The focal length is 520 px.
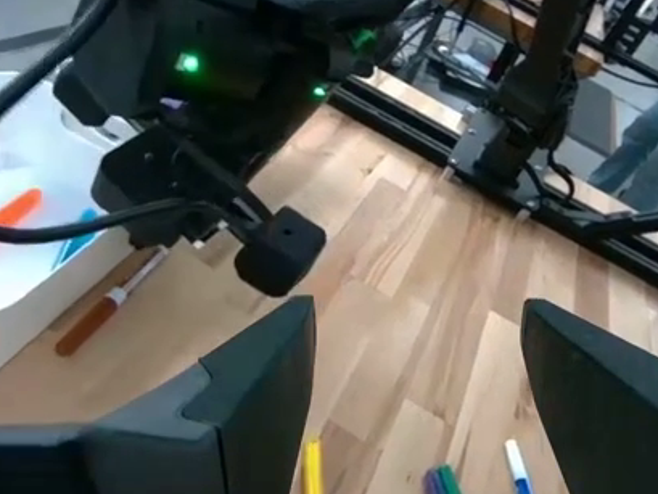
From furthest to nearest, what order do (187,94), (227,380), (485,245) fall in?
(485,245), (187,94), (227,380)

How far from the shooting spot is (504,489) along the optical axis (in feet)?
1.189

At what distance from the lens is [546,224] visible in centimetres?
64.0

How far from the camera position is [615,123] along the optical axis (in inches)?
132.38

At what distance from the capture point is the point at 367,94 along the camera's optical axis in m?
0.704

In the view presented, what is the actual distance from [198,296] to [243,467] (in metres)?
0.351

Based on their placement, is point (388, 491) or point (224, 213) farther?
point (388, 491)

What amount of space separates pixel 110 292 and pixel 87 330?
35 millimetres

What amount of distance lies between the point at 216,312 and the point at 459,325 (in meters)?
0.214

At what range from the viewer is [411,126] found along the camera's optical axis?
69.4cm

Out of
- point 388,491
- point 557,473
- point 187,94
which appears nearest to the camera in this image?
point 187,94

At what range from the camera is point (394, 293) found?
0.472 m

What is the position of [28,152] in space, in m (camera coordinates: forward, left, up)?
(0.422, 0.230, 0.074)

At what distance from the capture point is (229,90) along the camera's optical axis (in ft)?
0.816

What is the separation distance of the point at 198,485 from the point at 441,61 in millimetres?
2625

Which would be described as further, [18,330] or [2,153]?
[2,153]

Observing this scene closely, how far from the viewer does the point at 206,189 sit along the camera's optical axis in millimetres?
287

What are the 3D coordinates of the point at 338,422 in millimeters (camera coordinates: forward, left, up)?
(364, -8, -121)

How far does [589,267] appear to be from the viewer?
60.5 centimetres

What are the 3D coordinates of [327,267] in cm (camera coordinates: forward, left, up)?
(46.9, 0.0, -1.8)

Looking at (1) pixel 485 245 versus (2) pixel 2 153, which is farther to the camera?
(1) pixel 485 245

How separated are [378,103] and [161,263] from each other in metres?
0.403

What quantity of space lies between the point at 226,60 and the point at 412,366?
0.280m
